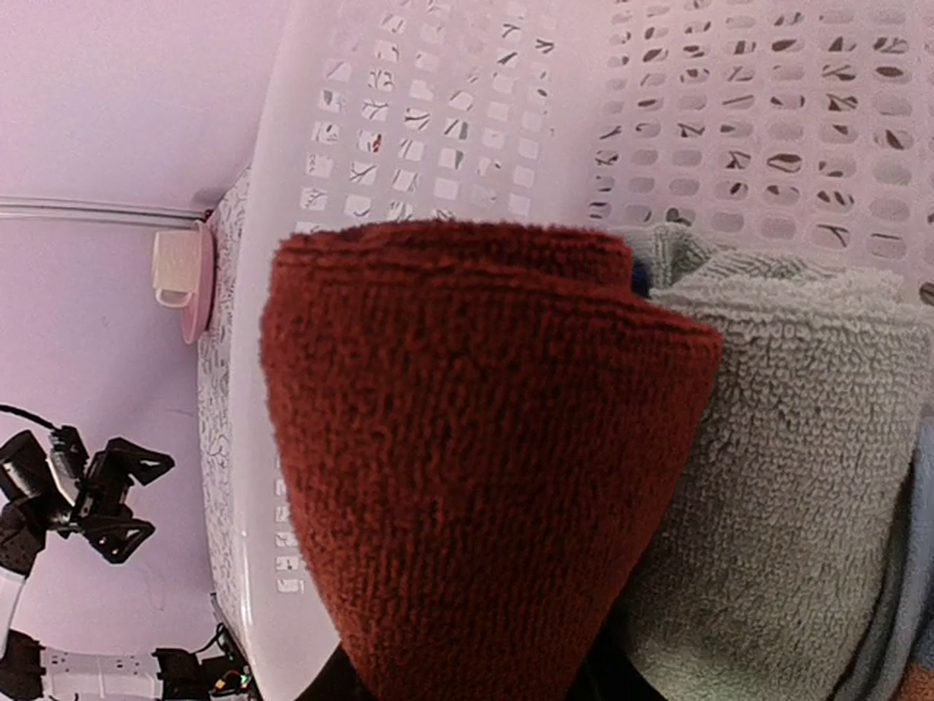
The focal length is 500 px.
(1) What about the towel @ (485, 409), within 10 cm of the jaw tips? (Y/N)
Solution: Y
